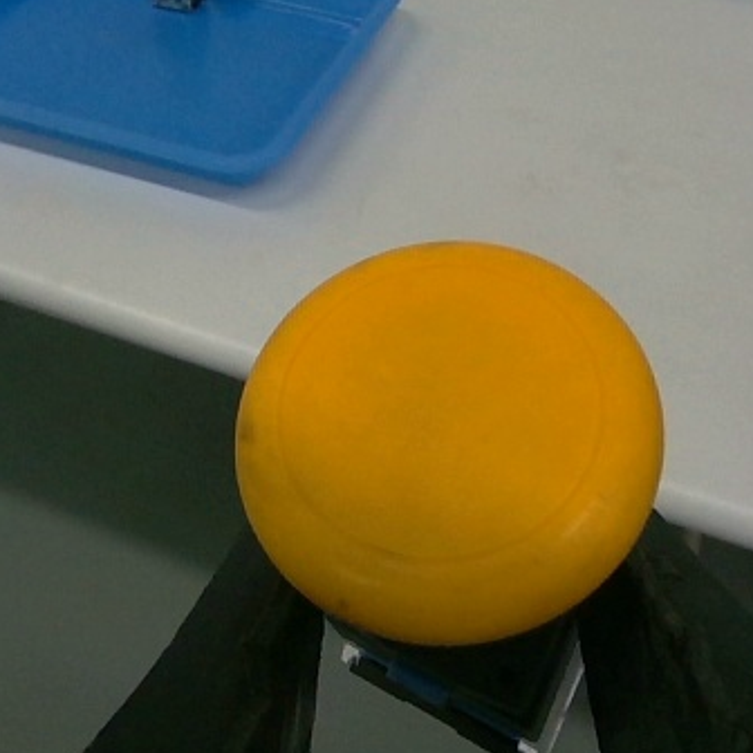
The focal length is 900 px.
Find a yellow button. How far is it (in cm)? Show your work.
Pixel: (451, 426)
Endpoints: (238, 443), (662, 443)
Apparent span = 662 - 238 = 424 px
True span ~ 3.5 cm
Distance from the camera = focal length * true span / apparent span = 900 * 3.5 / 424 = 7.4 cm
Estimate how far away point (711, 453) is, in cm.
38.9
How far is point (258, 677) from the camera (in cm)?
6.7
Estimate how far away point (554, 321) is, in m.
0.08
